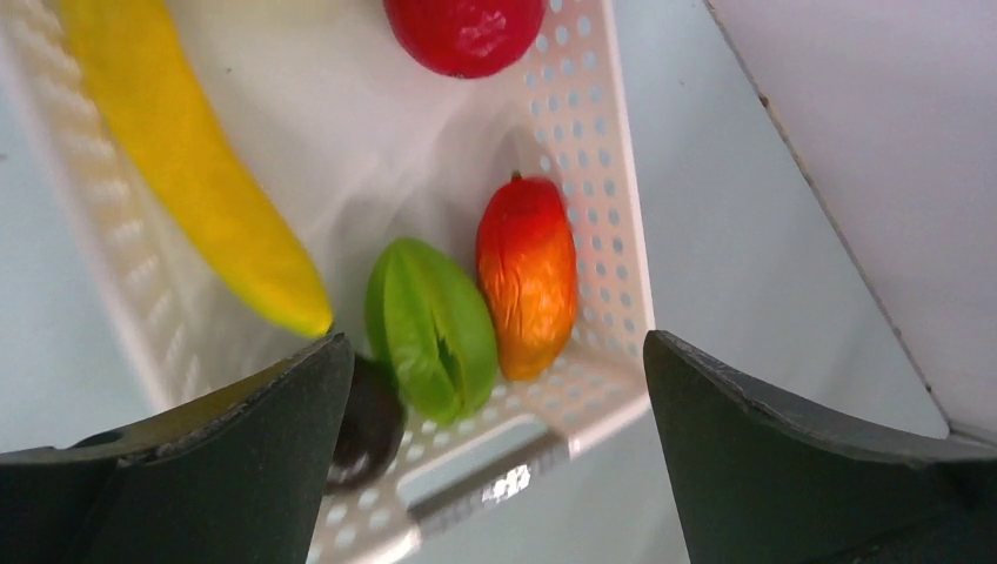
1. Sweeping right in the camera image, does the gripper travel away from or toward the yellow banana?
away from
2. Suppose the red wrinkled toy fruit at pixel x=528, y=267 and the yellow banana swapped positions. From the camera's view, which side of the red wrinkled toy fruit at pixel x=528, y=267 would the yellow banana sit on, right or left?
right
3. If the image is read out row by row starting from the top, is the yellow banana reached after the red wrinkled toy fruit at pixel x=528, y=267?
no
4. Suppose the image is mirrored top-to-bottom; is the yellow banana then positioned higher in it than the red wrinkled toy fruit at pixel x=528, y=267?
no
